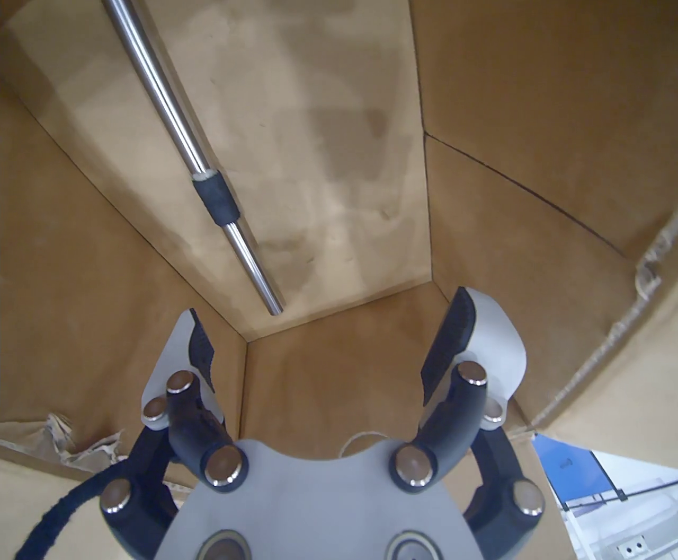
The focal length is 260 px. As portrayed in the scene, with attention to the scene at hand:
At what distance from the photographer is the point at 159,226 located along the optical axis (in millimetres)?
196

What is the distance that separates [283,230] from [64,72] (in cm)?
15.8

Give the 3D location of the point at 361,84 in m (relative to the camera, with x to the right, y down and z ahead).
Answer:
(0.021, -0.121, 0.148)

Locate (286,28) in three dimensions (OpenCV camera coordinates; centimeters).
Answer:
(-2.1, -13.6, 12.6)

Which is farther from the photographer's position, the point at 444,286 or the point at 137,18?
the point at 444,286

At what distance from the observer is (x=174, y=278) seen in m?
0.226

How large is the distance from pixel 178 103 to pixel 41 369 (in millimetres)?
158

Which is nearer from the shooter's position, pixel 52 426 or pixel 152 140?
pixel 52 426

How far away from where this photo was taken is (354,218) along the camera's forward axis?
0.211 m

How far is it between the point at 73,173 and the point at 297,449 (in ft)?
0.862

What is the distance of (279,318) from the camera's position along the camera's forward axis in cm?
28.7

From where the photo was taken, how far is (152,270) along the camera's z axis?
0.677ft

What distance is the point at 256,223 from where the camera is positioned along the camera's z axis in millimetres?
204

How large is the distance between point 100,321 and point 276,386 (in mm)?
159

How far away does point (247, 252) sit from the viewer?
0.688 ft

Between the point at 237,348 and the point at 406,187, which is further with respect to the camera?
the point at 237,348

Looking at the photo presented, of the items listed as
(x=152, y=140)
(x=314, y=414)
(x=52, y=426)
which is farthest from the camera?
(x=314, y=414)

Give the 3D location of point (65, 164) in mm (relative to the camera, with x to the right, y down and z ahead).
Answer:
(-170, -78, 156)

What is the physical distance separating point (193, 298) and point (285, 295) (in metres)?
0.086

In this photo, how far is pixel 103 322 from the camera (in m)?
0.155

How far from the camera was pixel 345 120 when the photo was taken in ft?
0.526

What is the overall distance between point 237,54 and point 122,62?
0.063 meters

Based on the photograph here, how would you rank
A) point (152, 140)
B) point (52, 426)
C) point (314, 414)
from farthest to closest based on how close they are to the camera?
point (314, 414), point (152, 140), point (52, 426)
